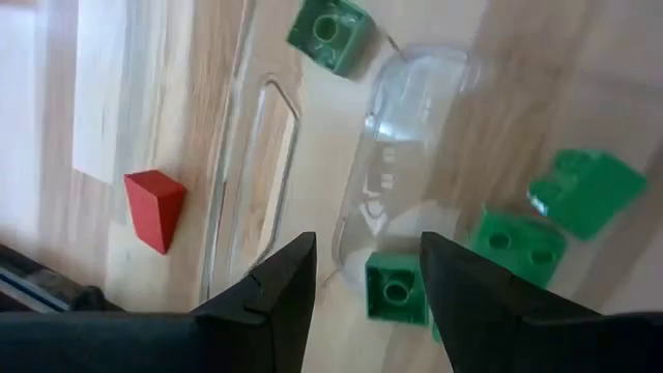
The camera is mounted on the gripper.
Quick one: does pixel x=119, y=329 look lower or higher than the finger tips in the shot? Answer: lower
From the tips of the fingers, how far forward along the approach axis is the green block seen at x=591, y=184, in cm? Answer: 2.7 centimetres
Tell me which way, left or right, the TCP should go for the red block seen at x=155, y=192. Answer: left
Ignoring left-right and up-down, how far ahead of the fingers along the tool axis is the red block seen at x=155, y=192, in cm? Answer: 11.0 centimetres
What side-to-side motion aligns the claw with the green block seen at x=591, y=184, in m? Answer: right by 0.090 metres
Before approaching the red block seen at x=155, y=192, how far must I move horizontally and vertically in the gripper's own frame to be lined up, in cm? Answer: left by 12.8 centimetres, down by 2.1 centimetres
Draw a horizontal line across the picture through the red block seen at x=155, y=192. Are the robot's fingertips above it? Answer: no
